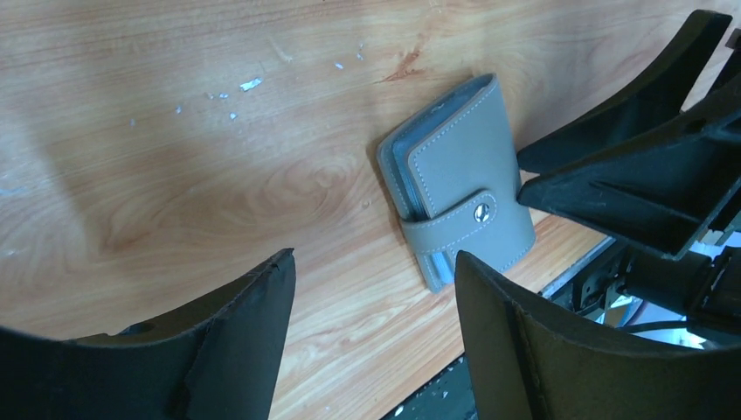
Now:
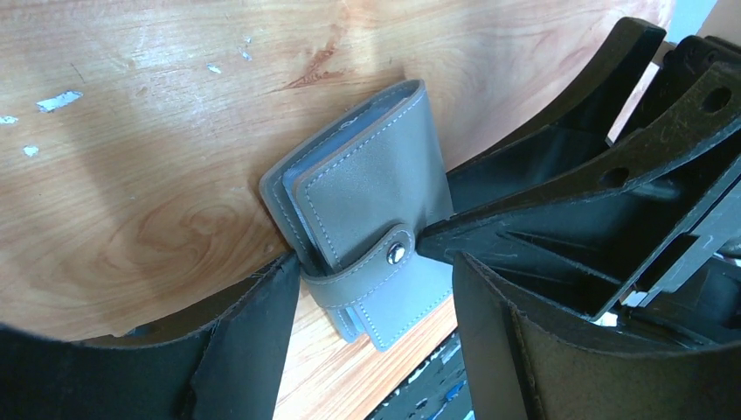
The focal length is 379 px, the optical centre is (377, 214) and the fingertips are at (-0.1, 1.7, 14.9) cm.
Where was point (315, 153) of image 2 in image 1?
[414, 130]
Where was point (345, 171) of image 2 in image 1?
[442, 145]
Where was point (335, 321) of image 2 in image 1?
[423, 268]
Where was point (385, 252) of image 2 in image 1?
[472, 211]
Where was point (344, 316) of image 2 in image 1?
[430, 263]
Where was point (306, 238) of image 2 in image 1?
[406, 194]
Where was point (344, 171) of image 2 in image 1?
[441, 145]
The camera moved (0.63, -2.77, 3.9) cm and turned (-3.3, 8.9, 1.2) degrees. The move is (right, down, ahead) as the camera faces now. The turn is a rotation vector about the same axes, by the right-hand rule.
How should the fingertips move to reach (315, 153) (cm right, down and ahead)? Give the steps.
In image 1: (414, 130)
Lens distortion: small
Without the rotation = (414, 130) rotated by (3.3, -8.9, -1.2) degrees = (353, 107)
Parallax in y = 107 - 153 = -46 px
Pixels from centre = 107 - 214 = -107 px
Depth = (focal length × move down - pixels from centre × move ahead) / parallax = (379 × (-2.77) - (-107) × 3.9) / (-46) = (-1049.83 - (-417.3)) / (-46) = -632.53 / (-46) = 13.8 cm
Right of the camera = (x - centre x) × depth / focal length = (315 - 377) × 13.8 / 379 = -2.3 cm
Down from the camera = (y - centre y) × depth / focal length = (153 - 214) × 13.8 / 379 = -2.2 cm
Offset = (right, down, depth) - fingertips = (-2.3, -2.2, 13.8) - (-0.1, 1.7, 14.9) = (-2.2, -3.9, -1.1) cm
Would the fingertips close on that exact spot? no
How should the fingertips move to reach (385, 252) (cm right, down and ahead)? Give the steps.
In image 1: (472, 211)
Lens distortion: small
Without the rotation = (472, 211) rotated by (3.3, -8.9, -1.2) degrees = (411, 188)
Parallax in y = 188 - 252 = -64 px
Pixels from centre = 188 - 214 = -26 px
Depth = (focal length × move down - pixels from centre × move ahead) / parallax = (379 × (-2.77) - (-26) × 3.9) / (-64) = (-1049.83 - (-101.4)) / (-64) = -948.43 / (-64) = 14.8 cm
Right of the camera = (x - centre x) × depth / focal length = (385 - 377) × 14.8 / 379 = 0.3 cm
Down from the camera = (y - centre y) × depth / focal length = (252 - 214) × 14.8 / 379 = 1.5 cm
Offset = (right, down, depth) - fingertips = (0.3, 1.5, 14.8) - (-0.1, 1.7, 14.9) = (0.4, -0.2, -0.1) cm
Would the fingertips close on that exact spot? yes
